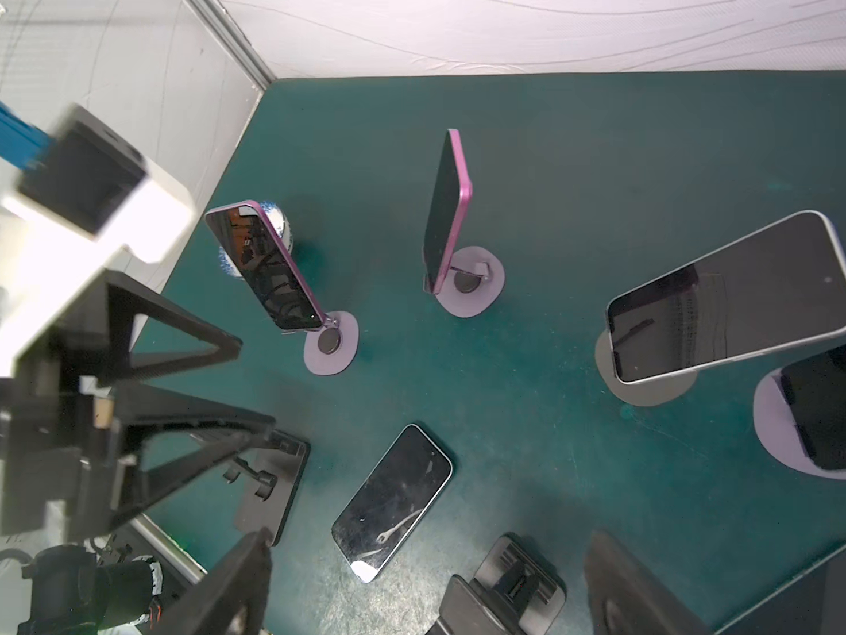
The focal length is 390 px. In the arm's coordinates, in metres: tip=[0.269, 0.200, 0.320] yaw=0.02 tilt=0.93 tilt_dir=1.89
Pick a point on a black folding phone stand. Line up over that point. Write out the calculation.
Black folding phone stand: at (497, 611)
Where the gripper would land: (542, 529)
Error right in the image ~ -0.023 m
Error up in the image ~ -0.045 m
Image right, in the arm's axes = (cos(yaw), sin(yaw)) = (cos(0.02), sin(0.02)) = (1.000, 0.020)
Image up, in the arm's axes = (-sin(yaw), cos(yaw)) = (-0.020, 1.000)
Move = error right * image right + error up * image up = -0.023 * (1.000, 0.020) + (-0.045) * (-0.020, 1.000) = (-0.022, -0.045) m
Goal = tip + move = (0.269, 0.200) + (-0.022, -0.045) = (0.247, 0.155) m
Distance to move = sqrt((-0.022)**2 + (-0.045)**2) = 0.050 m
Lined up before the move (within 0.02 m)? 0.050 >= 0.02, so no
